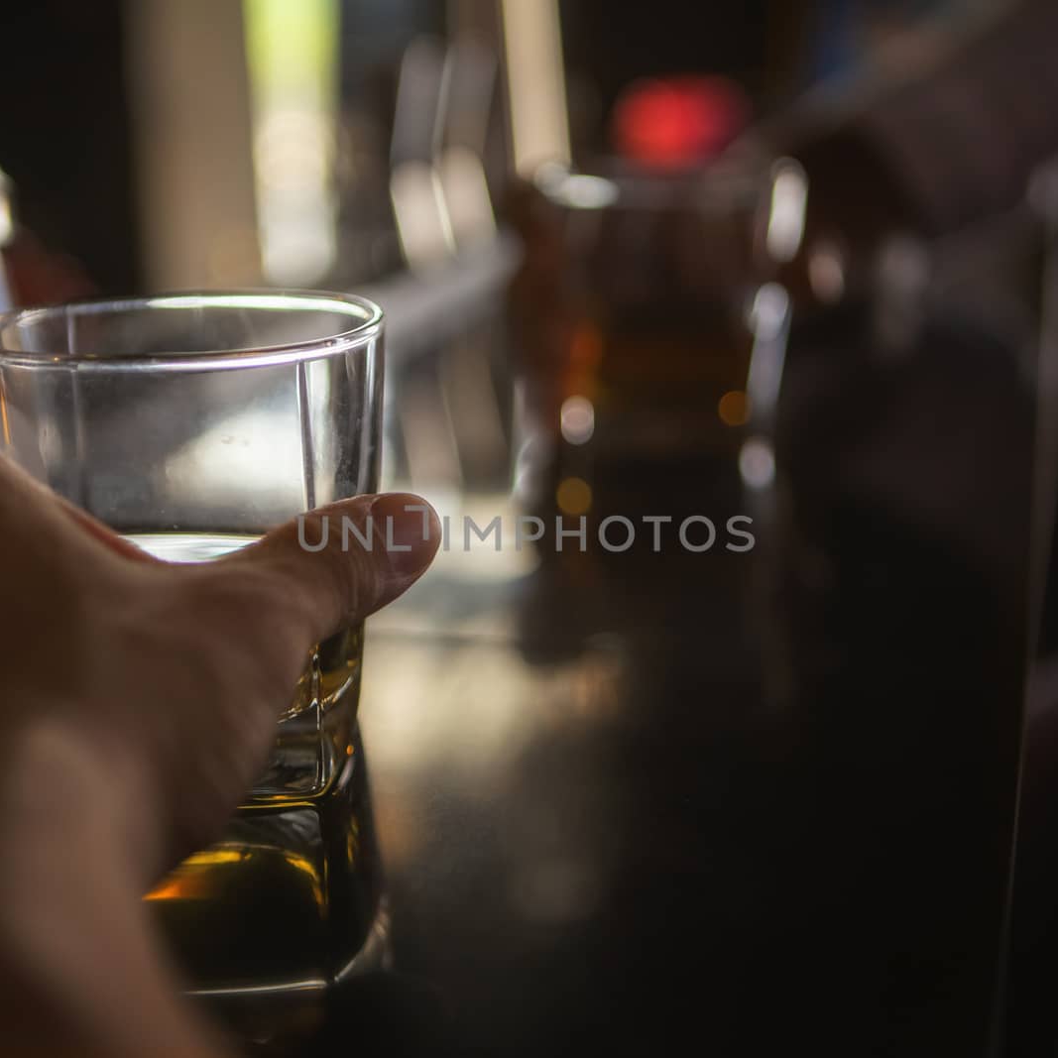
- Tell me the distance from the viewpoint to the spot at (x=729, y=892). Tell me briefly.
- Approximately 0.332 m.
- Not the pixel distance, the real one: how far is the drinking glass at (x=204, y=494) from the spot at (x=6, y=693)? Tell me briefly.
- About 0.099 m apart.
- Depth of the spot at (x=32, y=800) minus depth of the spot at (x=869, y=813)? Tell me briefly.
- About -0.103 m.
